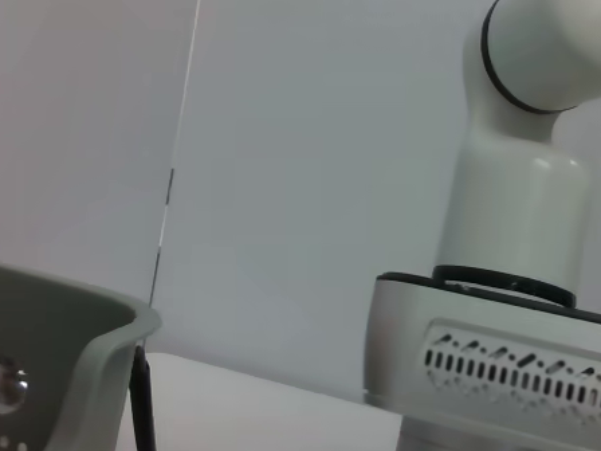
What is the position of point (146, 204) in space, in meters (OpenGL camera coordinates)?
(-0.164, 0.022, -0.877)

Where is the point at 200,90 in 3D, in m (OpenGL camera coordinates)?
(-0.110, 0.149, -0.903)

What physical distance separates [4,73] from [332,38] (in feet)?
1.192

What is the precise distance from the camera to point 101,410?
27.4cm

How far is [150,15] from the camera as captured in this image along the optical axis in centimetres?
81.0

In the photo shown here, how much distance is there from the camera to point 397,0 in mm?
840

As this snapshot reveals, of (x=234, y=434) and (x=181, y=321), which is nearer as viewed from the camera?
(x=234, y=434)

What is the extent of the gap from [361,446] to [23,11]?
0.459m

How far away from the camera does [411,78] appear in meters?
0.840

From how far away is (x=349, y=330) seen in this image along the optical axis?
34.19 inches

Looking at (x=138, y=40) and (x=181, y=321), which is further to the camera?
(x=181, y=321)

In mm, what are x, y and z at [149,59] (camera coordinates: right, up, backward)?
(-151, 166, -823)

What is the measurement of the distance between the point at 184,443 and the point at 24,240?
0.211 m

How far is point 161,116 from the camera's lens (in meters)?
0.872

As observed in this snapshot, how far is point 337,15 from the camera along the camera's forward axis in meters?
0.857

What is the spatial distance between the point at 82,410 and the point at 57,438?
0.037 ft

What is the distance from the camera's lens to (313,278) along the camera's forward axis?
0.878m

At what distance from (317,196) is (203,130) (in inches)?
5.87

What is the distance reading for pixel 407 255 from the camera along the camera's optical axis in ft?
2.783

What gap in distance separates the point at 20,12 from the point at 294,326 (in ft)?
1.412

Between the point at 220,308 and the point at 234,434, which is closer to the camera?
the point at 234,434
